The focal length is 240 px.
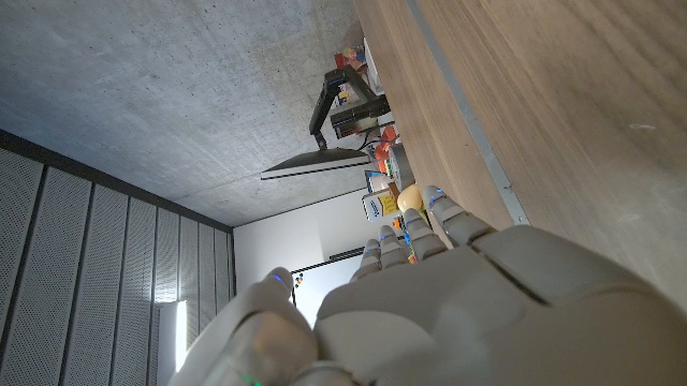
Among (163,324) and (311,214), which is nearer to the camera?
(163,324)

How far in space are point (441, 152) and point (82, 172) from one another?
1881mm

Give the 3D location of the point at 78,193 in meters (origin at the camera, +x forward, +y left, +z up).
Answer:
(1.281, 1.430, 0.057)

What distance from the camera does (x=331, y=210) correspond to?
7.826 feet

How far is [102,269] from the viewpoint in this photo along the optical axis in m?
1.29

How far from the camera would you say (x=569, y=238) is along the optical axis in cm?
14.5

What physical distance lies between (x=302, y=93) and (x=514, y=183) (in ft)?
4.07

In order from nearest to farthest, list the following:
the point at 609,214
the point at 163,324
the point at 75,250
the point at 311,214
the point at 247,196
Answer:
the point at 609,214 → the point at 75,250 → the point at 163,324 → the point at 247,196 → the point at 311,214

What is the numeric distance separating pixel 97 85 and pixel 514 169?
147.3 cm

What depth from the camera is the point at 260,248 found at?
2390mm

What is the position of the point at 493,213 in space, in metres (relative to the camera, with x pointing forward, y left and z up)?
(0.226, -0.141, -0.008)

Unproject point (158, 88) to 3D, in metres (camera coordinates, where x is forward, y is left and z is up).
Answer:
(1.056, 0.827, 0.476)

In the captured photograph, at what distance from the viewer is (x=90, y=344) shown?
1.16 meters

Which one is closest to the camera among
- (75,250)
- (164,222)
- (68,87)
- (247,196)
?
(68,87)

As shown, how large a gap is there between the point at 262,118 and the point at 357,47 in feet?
2.05

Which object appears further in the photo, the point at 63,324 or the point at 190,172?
the point at 190,172

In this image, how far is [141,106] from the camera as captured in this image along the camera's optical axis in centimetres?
111.1

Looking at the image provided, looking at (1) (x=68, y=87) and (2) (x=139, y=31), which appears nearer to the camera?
(2) (x=139, y=31)

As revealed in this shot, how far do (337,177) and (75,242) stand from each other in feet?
5.34

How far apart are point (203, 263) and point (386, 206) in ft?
5.90

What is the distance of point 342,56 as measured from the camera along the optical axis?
103.9cm

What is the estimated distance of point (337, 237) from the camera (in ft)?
7.49

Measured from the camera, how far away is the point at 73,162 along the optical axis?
129.7 centimetres
